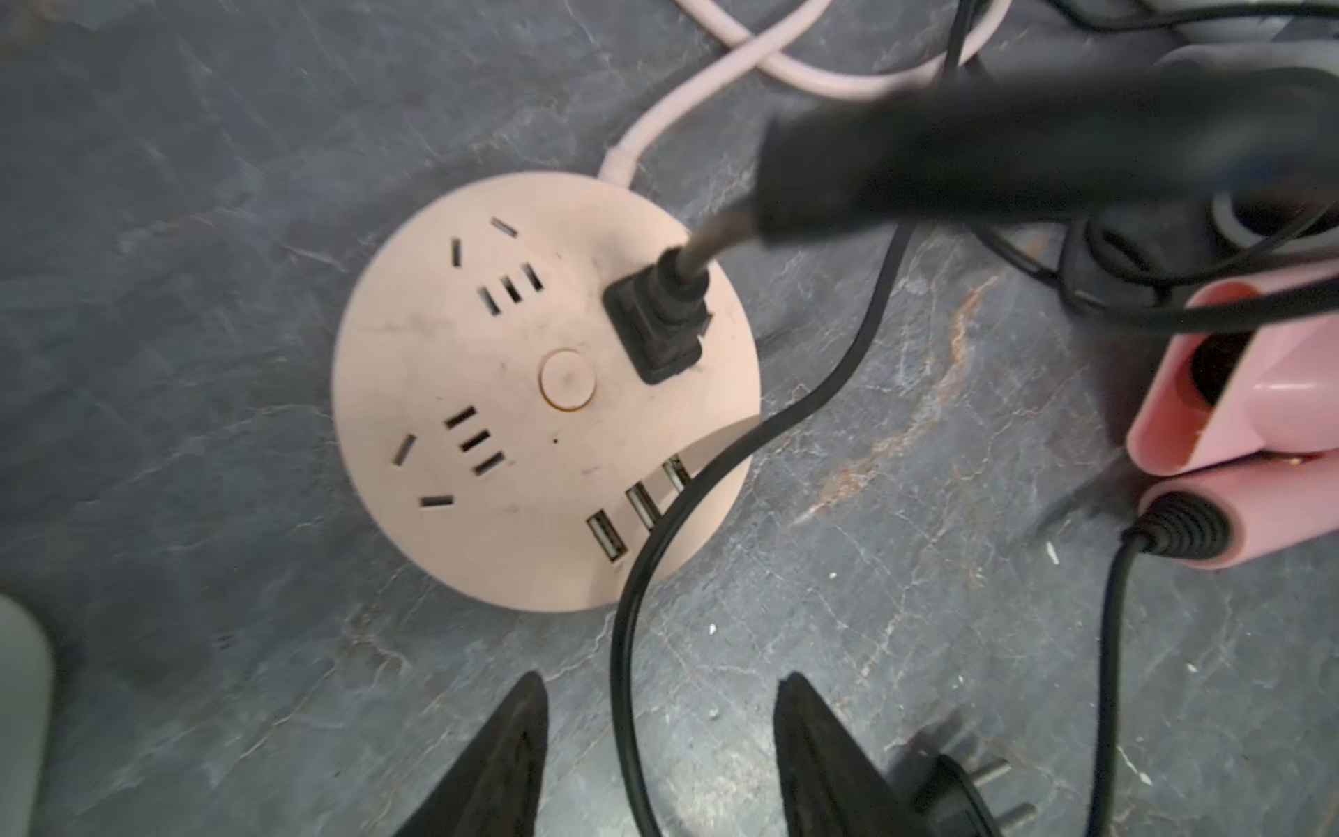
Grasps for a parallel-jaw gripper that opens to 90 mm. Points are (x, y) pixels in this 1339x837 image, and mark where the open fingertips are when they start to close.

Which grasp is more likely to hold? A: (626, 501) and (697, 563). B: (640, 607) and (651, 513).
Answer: A

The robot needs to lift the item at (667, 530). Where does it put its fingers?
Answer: [[617, 495], [705, 565]]

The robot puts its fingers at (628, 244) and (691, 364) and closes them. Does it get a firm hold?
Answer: Yes

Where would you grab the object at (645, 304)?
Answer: [[604, 395], [714, 222]]

